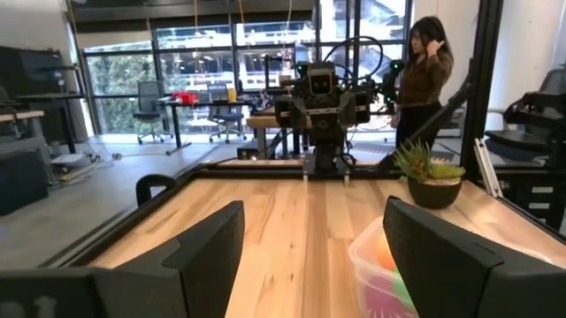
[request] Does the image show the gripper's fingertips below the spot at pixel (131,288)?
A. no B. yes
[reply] A. no
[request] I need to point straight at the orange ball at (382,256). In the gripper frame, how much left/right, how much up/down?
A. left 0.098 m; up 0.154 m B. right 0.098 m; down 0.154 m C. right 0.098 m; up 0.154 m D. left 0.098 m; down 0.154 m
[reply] B. right 0.098 m; down 0.154 m
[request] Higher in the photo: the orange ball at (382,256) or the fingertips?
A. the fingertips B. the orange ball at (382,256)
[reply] A. the fingertips
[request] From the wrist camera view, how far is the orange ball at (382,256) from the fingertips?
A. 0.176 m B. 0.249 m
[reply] B. 0.249 m
